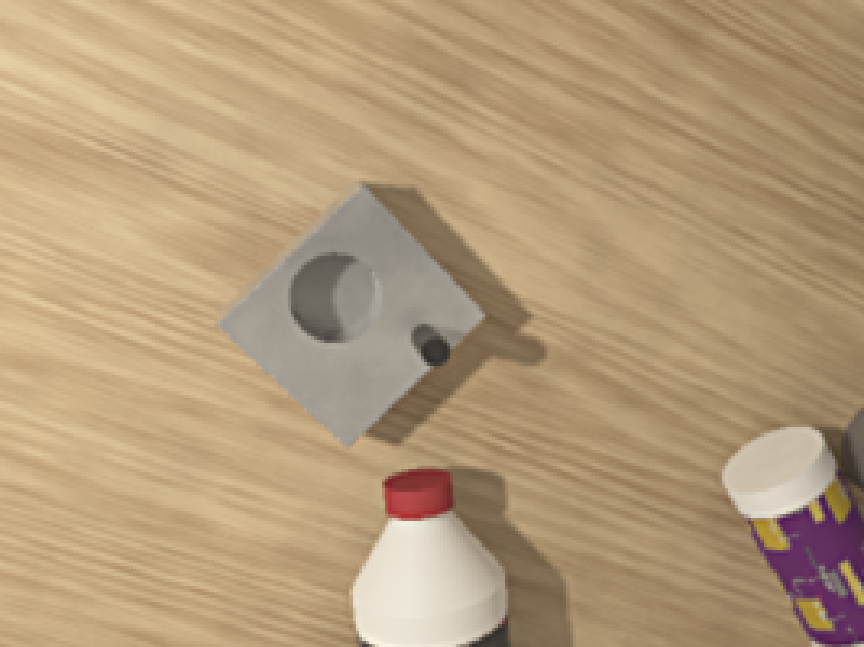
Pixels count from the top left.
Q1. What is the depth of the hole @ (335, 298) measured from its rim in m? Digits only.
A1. 0.029

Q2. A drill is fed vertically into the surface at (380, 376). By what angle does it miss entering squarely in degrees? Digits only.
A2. 0

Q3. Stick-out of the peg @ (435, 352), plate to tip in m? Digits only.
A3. 0.031

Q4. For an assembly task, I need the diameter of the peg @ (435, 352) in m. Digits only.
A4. 0.012

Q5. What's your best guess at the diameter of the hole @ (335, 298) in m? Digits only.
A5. 0.037

